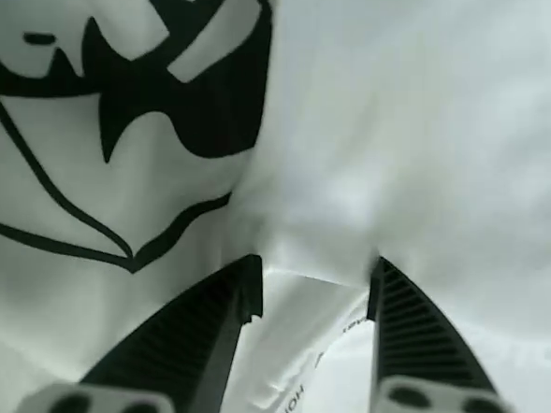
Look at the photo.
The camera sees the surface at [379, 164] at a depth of 12.6 centimetres.
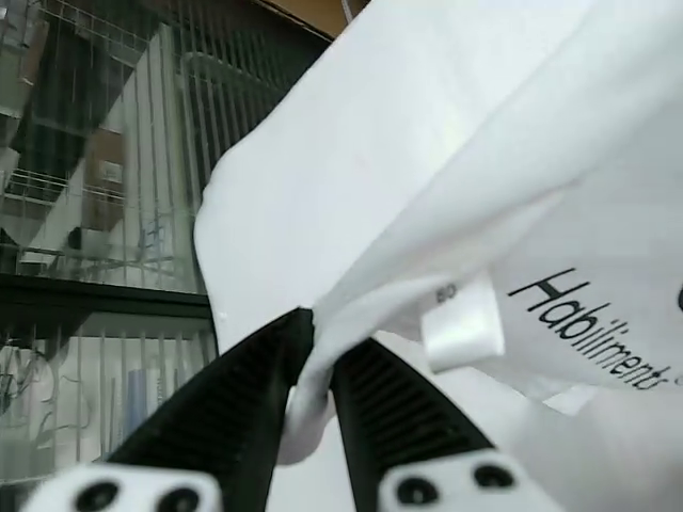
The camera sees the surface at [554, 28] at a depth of 35.7 centimetres.
